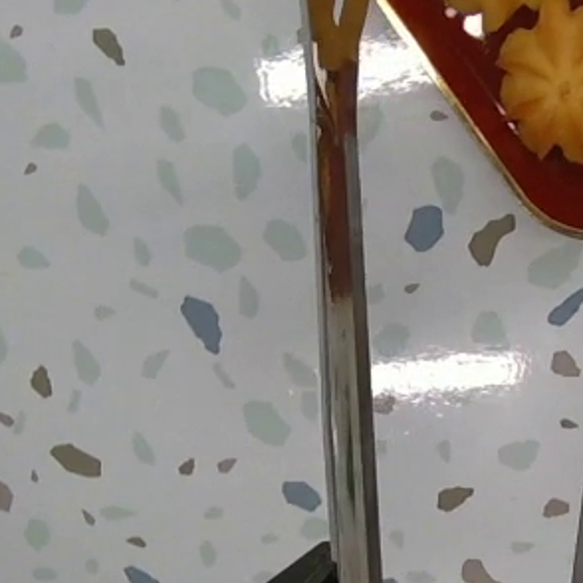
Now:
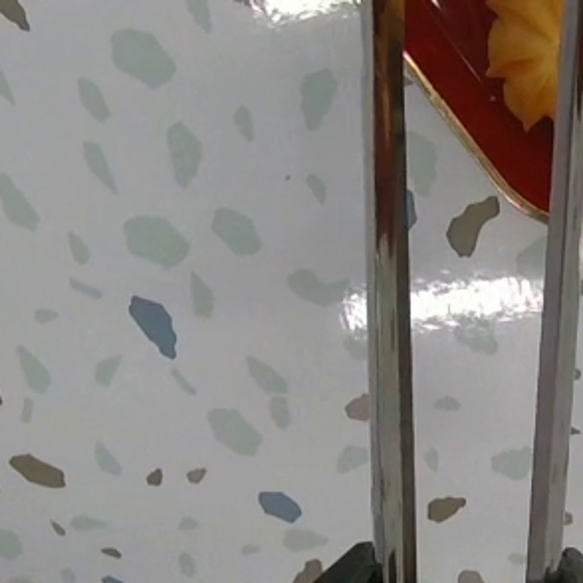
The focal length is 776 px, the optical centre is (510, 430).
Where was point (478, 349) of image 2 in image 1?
[492, 348]
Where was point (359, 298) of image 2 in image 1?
[390, 301]
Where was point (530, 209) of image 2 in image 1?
[549, 222]
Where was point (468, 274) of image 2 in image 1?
[485, 281]
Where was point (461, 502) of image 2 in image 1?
[468, 492]
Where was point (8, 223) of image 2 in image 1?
[81, 228]
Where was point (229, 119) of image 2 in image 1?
[287, 144]
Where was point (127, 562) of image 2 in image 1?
[151, 551]
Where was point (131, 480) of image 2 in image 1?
[164, 470]
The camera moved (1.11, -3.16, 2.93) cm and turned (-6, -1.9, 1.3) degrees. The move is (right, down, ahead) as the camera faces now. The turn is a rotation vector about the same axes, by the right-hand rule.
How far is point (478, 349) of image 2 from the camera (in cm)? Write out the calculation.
Match in image 1: (492, 348)
Lens distortion: small
With the camera's turn undone = (492, 348) rotated by (6, 1.9, -1.3) degrees = (515, 265)
Parallax in y = 265 - 349 = -84 px
Pixels from centre = 265 - 430 = -165 px
Depth = (focal length * move down - pixels from centre * move ahead) / parallax = (776 * (-3.16) - (-165) * 2.93) / (-84) = (-2452.16 - (-483.45)) / (-84) = -1968.71 / (-84) = 23.4 cm
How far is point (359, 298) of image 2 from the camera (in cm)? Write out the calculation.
Match in image 1: (390, 301)
Lens distortion: small
With the camera's turn undone = (390, 301) rotated by (6, 1.9, -1.3) degrees = (410, 219)
Parallax in y = 219 - 298 = -79 px
Pixels from centre = 219 - 430 = -211 px
Depth = (focal length * move down - pixels from centre * move ahead) / parallax = (776 * (-3.16) - (-211) * 2.93) / (-79) = (-2452.16 - (-618.23)) / (-79) = -1833.93 / (-79) = 23.2 cm
